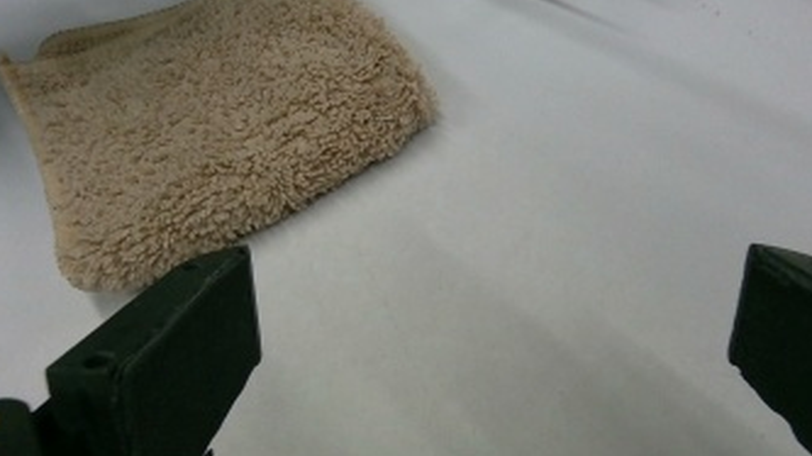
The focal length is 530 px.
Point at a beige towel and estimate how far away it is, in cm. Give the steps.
Pixel: (208, 108)
Edges: (45, 185), (385, 25)
Apparent size = sqrt((385 - 45)^2 + (185 - 25)^2) = 376 px
Real size ≈ 12.7 cm
Depth = focal length * real size / apparent size = 530 * 12.7 / 376 = 17.9 cm
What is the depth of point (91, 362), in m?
0.061
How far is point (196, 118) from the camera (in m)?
0.182
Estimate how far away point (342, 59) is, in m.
0.185
